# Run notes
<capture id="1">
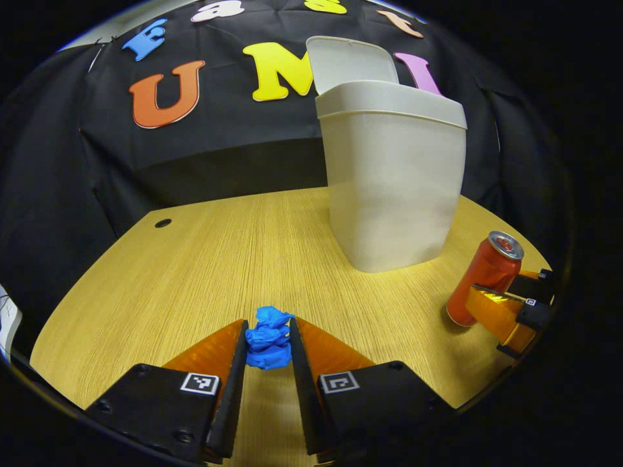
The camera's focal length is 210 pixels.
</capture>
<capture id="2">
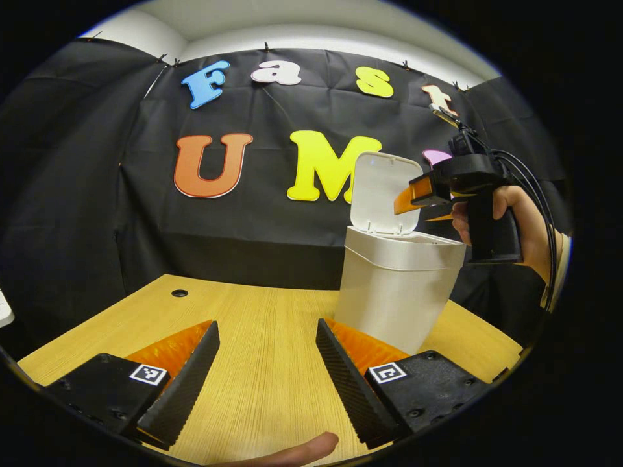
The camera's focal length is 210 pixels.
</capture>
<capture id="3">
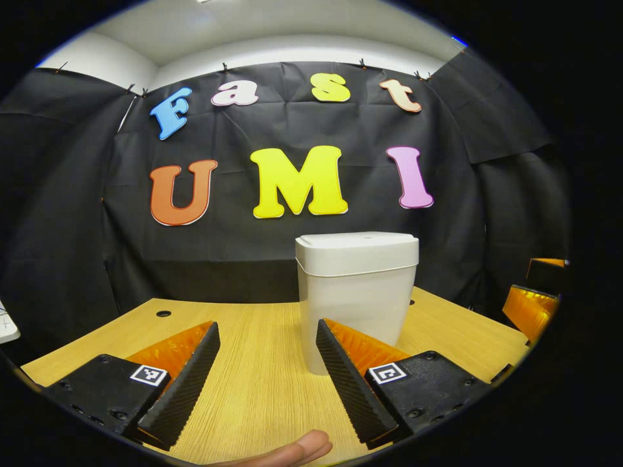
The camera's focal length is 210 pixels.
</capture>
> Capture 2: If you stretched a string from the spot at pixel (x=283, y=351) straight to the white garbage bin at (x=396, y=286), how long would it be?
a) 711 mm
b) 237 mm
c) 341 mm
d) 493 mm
b
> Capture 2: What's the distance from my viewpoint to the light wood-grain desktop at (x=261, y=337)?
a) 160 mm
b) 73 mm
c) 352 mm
c
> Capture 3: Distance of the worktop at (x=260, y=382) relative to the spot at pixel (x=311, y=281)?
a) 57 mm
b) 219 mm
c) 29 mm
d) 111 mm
b
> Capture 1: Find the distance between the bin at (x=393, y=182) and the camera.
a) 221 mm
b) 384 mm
a
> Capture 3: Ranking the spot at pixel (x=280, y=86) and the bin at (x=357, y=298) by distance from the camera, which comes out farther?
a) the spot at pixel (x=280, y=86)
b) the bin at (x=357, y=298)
a
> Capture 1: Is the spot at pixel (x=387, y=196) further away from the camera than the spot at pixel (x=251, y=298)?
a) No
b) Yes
a
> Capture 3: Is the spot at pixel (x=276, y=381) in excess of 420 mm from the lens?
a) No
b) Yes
a
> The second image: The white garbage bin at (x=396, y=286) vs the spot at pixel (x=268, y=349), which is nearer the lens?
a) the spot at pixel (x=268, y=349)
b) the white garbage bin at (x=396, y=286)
b
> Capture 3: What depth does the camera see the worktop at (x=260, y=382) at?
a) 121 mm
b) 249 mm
b
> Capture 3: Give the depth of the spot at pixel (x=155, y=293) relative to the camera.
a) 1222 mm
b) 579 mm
b
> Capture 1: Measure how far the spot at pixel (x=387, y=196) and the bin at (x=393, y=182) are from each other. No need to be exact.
20 mm
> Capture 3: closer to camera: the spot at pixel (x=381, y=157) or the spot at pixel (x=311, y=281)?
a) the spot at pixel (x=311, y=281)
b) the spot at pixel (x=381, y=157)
a
